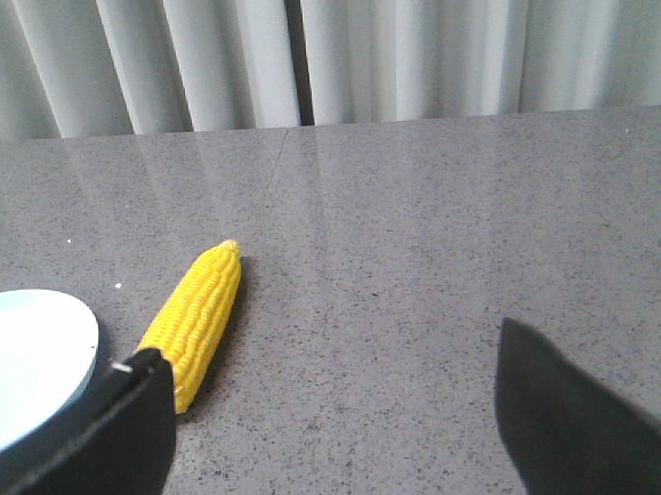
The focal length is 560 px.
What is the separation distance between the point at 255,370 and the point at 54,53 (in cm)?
57.0

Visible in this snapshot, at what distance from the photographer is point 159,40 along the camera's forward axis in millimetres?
745

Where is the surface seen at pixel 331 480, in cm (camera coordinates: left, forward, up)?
(-0.1, 33.7, -13.7)

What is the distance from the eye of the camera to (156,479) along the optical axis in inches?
4.19

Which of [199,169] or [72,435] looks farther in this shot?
[199,169]

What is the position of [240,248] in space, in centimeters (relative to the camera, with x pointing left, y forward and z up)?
(8.7, 54.2, 0.0)

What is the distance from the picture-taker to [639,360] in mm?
390

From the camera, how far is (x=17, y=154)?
773 millimetres

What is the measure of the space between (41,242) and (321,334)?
33.3 cm

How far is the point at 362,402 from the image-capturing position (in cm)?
38.1

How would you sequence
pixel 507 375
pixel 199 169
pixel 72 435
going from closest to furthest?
pixel 72 435
pixel 507 375
pixel 199 169

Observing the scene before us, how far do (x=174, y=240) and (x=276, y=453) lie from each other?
0.278 m

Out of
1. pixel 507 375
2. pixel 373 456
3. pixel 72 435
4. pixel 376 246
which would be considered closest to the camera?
pixel 72 435

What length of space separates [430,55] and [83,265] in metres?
0.485

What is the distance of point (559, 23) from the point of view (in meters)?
0.694

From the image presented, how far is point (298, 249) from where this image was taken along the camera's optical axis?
53.3 cm

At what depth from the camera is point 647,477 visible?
0.068 m

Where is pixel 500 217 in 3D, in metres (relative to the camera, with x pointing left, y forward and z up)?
(-0.165, 0.546, 0.029)

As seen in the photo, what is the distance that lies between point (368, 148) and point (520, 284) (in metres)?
0.298

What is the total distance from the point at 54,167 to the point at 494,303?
58.1 cm

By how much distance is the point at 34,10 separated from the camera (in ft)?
2.314

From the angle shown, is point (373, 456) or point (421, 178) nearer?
point (373, 456)

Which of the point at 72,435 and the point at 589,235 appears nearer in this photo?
the point at 72,435
